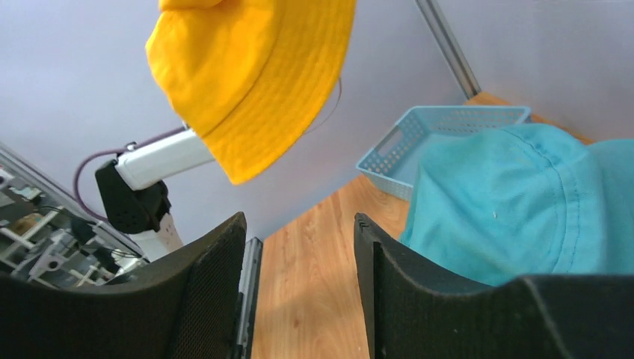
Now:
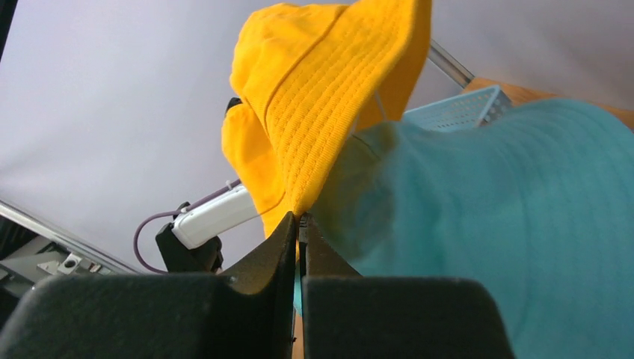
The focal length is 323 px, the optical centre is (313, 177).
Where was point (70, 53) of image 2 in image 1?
out of view
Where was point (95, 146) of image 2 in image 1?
[62, 50]
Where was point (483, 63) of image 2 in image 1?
[504, 81]
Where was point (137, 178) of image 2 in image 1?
[108, 100]
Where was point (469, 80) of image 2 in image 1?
[475, 92]
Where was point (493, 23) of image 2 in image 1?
[551, 49]
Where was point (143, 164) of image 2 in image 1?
[120, 86]
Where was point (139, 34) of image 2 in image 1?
out of view
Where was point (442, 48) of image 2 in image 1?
[464, 54]
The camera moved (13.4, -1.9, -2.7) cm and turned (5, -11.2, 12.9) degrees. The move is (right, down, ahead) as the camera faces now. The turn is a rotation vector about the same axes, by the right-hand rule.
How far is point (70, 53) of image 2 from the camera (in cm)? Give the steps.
Same point in image 1: out of view, so can't triangulate
Depth ≈ 77.4 cm
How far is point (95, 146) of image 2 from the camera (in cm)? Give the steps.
Same point in image 1: (62, 50)
Lens distortion: small
Corrected for the turn = (62, 50) rotated by (-5, 11.2, -12.9) degrees = (139, 138)
Disparity in x = 139 - 95 = 44 px
Pixels from centre = 139 - 313 = -174 px
Depth = (focal length * move right - pixels from centre * move ahead) / disparity = (323 * 13.4 - (-174) * (-2.7)) / 44 = (4328.2 - 469.8) / 44 = 3858.4 / 44 = 87.7 cm
